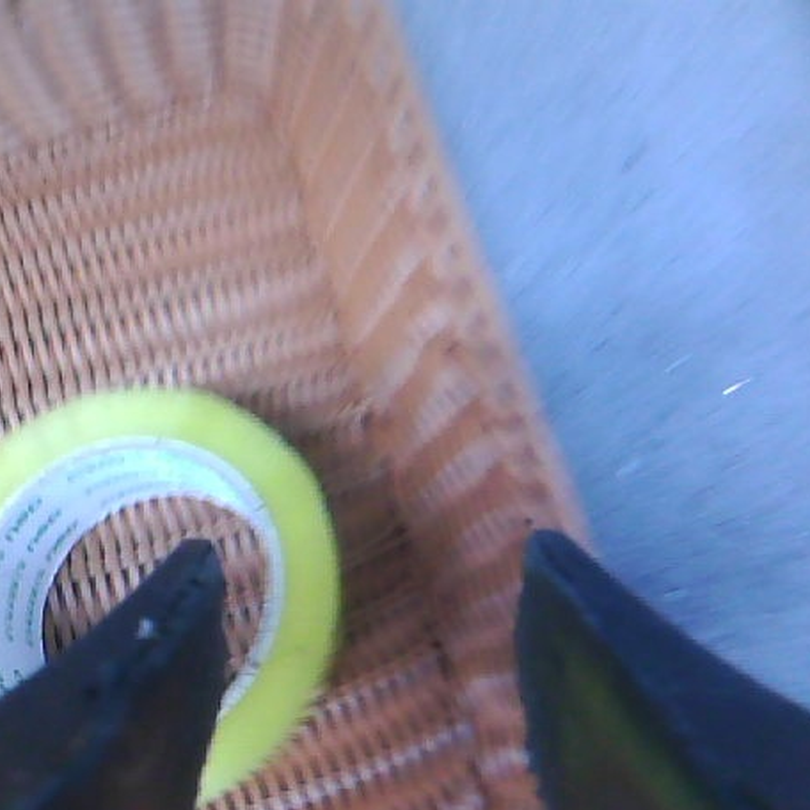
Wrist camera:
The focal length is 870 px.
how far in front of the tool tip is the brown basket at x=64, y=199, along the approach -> About 21.1cm, forward only.
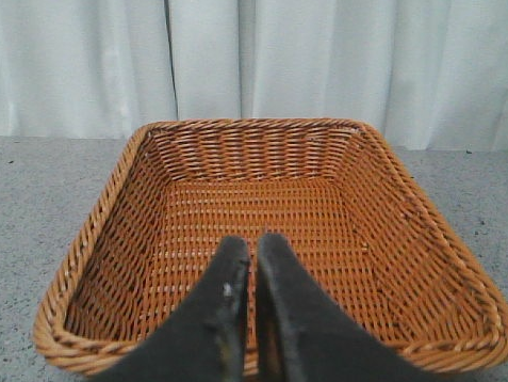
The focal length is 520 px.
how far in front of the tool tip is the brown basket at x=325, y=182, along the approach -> About 38.8cm, forward only.
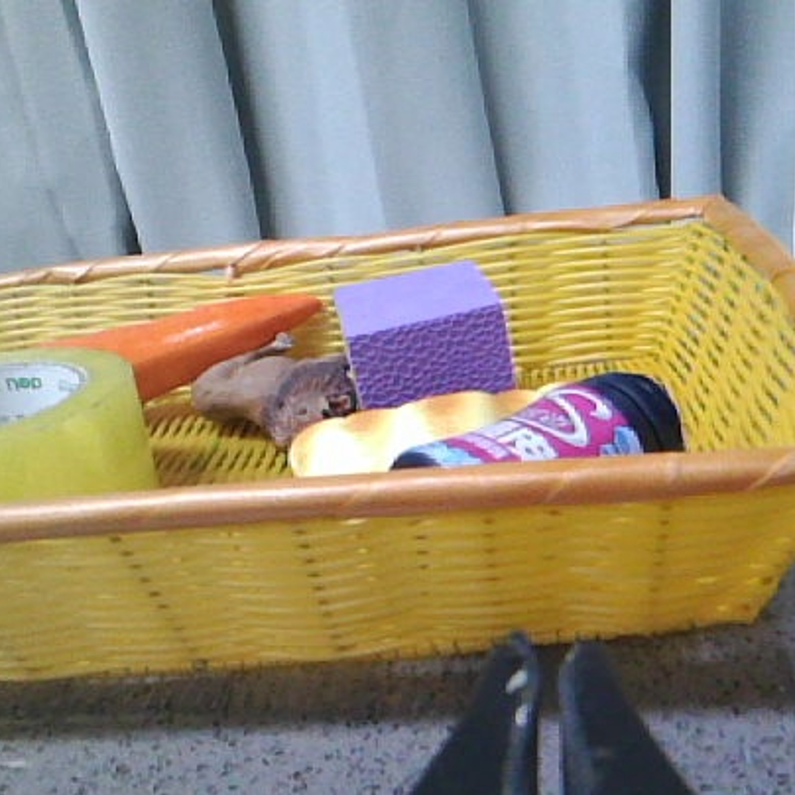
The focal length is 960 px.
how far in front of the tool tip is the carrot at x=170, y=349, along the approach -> About 31.6cm, forward only.
